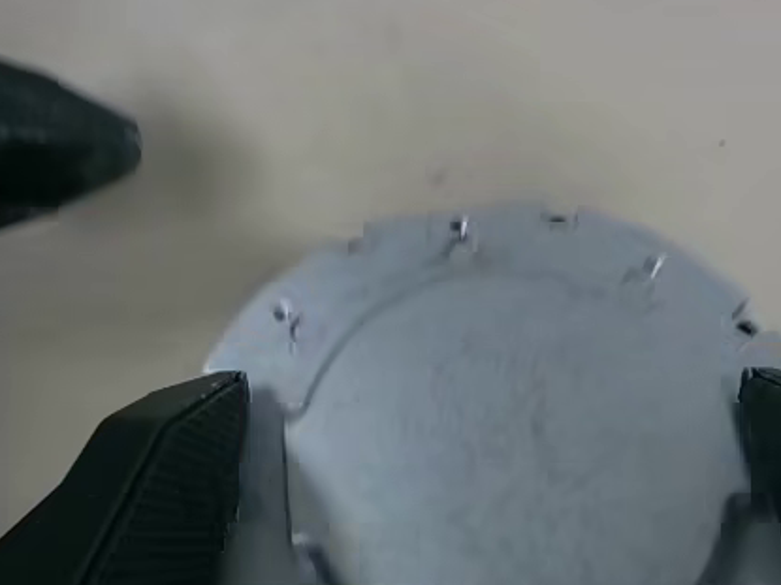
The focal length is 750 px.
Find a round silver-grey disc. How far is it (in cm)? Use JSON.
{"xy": [501, 555], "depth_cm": 8.6}
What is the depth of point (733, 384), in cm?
9.9
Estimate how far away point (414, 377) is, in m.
0.099
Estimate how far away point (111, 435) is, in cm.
7.4
